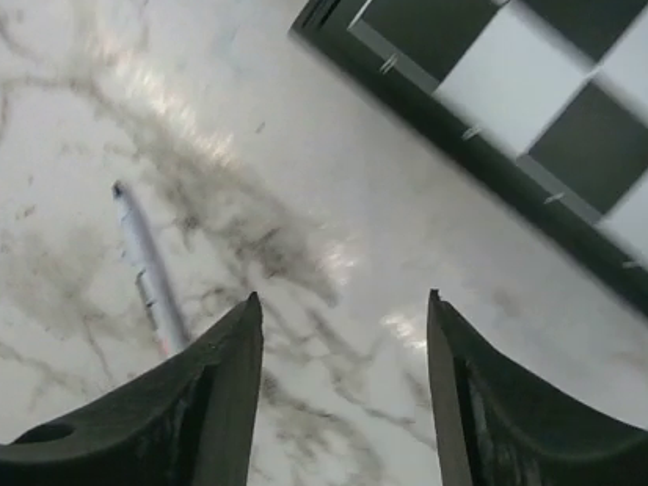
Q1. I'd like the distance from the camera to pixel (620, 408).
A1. 0.236 m.

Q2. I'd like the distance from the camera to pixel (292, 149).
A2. 0.238 m.

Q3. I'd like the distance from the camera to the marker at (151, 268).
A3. 0.262 m.

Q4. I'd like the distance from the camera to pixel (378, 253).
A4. 0.241 m.

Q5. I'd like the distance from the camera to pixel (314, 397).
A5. 0.262 m.

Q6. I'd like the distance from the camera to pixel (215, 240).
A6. 0.253 m.

